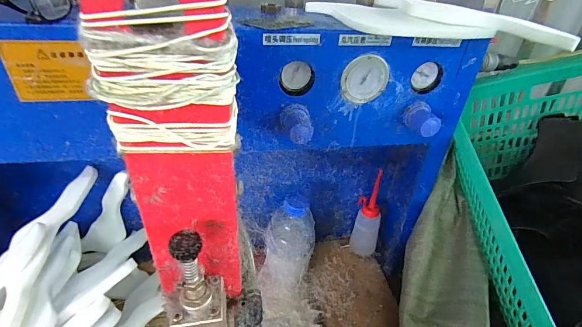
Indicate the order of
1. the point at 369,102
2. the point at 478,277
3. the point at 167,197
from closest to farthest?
the point at 167,197 → the point at 369,102 → the point at 478,277

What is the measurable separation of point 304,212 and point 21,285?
1.239ft

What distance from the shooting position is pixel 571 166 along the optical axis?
1.621ft

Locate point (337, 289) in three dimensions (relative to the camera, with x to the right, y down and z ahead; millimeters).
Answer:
(84, 229, 598)

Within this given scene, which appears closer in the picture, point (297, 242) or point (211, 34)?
point (211, 34)

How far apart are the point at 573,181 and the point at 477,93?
18.9 cm

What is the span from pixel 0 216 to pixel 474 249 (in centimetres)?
71.8

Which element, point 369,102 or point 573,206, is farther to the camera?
point 573,206

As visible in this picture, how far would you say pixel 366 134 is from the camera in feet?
1.43

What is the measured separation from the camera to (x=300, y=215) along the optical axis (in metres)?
0.53

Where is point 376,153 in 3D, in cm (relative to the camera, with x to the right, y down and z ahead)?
(15.3, -1.8, 59.3)

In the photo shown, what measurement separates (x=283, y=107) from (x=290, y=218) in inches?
8.33

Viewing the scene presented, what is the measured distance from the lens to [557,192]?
1.637 feet

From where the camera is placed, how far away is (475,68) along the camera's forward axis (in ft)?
1.34

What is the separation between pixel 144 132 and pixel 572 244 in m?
0.56

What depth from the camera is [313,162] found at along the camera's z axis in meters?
0.58

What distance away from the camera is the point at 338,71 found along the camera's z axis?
0.38 metres

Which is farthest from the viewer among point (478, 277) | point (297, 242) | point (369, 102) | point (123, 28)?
point (297, 242)

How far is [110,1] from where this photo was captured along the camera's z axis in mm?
135

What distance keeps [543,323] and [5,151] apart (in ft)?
1.85

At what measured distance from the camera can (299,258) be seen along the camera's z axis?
21.54 inches

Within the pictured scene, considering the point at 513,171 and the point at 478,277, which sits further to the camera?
the point at 513,171

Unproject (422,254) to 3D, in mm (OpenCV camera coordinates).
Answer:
(197, 137, 494)
